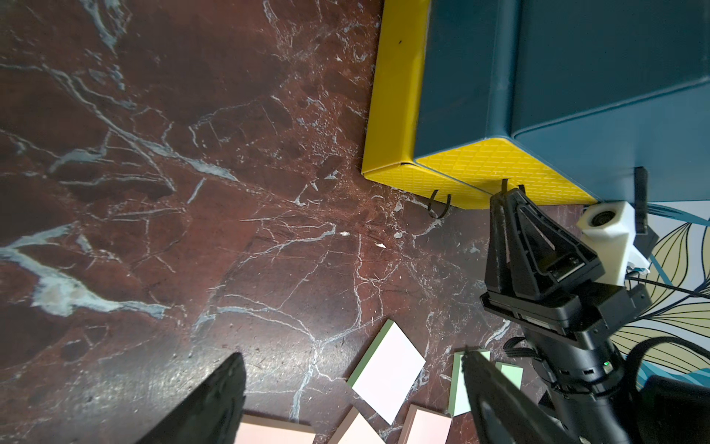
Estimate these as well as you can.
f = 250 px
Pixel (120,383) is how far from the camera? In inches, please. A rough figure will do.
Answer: about 7 inches
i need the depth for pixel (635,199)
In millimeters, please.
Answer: about 181 millimeters
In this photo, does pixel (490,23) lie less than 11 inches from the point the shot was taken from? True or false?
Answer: true
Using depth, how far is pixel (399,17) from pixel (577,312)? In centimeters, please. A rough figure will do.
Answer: about 28 centimeters
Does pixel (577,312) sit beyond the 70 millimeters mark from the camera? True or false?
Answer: true
